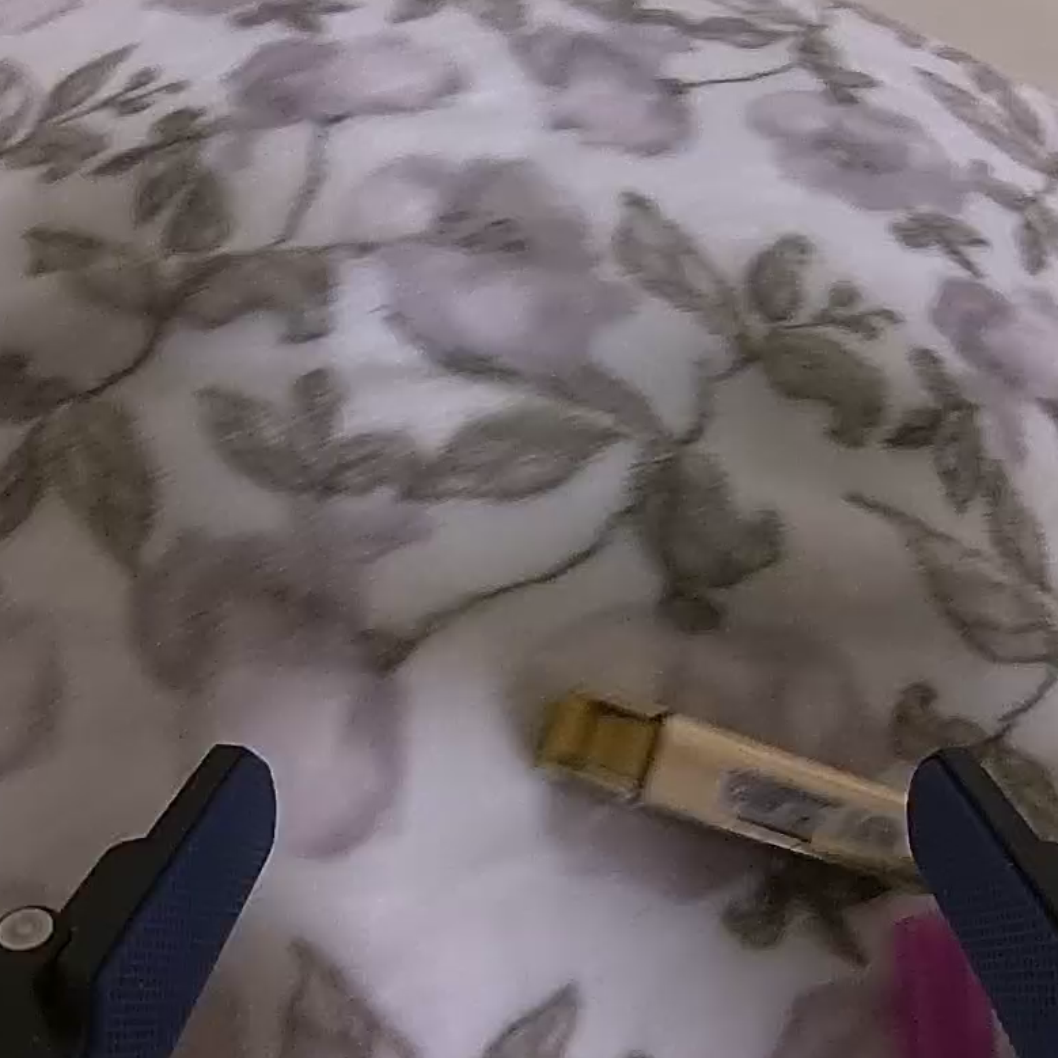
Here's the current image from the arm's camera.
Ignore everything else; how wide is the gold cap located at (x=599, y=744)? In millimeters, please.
approximately 19mm
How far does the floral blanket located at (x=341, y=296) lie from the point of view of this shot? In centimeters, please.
approximately 17.1cm
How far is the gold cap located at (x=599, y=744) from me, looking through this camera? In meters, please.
approximately 0.134m
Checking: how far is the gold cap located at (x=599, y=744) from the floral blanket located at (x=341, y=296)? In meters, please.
approximately 0.109m
